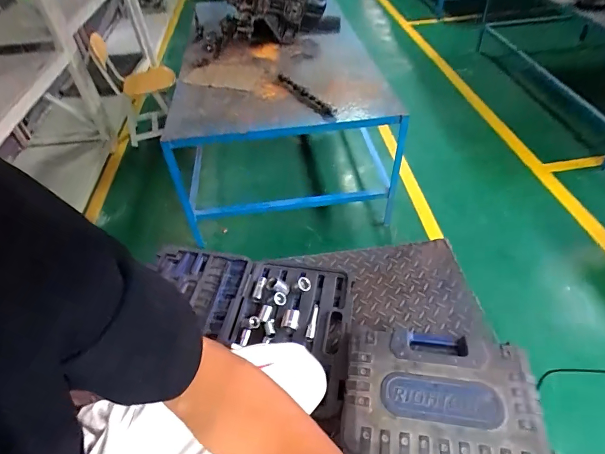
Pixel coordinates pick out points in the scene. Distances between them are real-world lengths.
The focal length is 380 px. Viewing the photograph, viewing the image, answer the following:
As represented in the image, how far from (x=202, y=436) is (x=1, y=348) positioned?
182 mm

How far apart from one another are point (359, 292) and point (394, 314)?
0.342ft

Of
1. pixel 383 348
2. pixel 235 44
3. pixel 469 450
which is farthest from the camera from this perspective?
pixel 235 44

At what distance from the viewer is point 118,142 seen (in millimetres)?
2635

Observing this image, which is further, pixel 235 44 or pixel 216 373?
pixel 235 44

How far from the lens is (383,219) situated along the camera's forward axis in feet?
6.793

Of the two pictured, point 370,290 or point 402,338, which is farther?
point 370,290

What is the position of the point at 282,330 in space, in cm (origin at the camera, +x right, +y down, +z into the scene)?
(-4.7, 24.7, 90.3)

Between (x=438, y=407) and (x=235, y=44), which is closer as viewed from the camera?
(x=438, y=407)

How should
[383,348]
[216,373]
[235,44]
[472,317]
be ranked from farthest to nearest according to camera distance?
[235,44] → [472,317] → [383,348] → [216,373]

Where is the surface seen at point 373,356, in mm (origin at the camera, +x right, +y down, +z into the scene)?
(154, 280, 815)

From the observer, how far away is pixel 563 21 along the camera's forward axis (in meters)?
2.080

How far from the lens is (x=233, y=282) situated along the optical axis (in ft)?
3.372

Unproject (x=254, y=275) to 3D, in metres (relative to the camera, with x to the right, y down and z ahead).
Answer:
(-0.130, 0.131, 1.021)

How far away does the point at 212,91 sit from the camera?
1.711 m

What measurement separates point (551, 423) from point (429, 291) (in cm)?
111.3

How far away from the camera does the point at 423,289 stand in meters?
1.009

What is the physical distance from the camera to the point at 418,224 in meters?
2.001

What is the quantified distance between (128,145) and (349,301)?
228.8 cm

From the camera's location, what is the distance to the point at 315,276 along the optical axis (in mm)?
1023

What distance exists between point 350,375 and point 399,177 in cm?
143.0

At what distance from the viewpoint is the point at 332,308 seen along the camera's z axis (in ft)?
3.149

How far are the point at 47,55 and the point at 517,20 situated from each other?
8.739 ft
